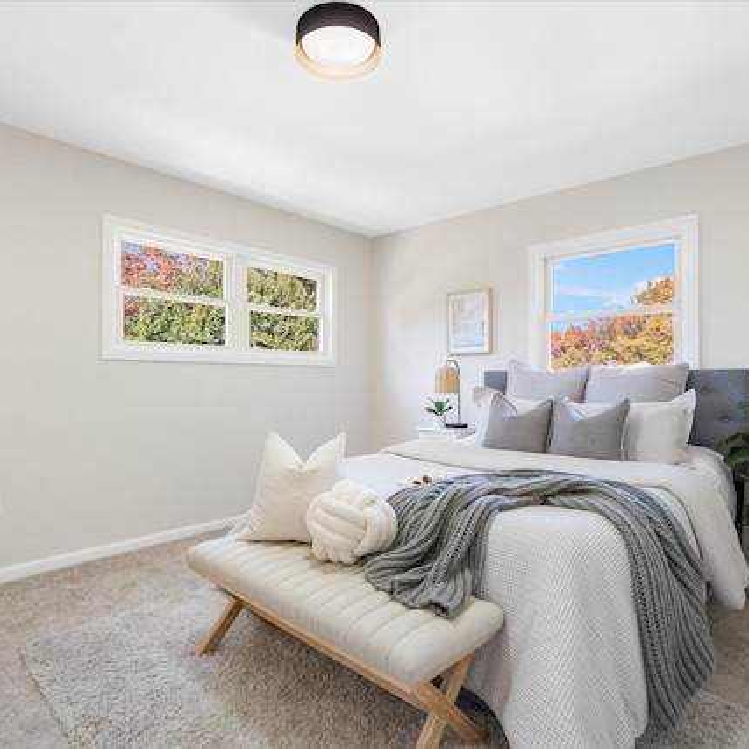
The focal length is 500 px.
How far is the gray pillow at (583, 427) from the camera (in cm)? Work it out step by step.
Endpoints: (550, 430), (624, 430)
Real size ≈ 36.4 cm
Size in the image = 624 - 550 = 74 px
Distance from the camera = focal length * real size / size in the image = 500 * 36.4 / 74 = 245.9 cm
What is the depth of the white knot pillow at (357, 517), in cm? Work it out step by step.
Endpoints: (305, 521), (398, 522)
Real size ≈ 30.3 cm
Size in the image = sqrt((398 - 305)^2 + (522 - 521)^2) = 93 px
Distance from the camera = focal length * real size / size in the image = 500 * 30.3 / 93 = 162.9 cm
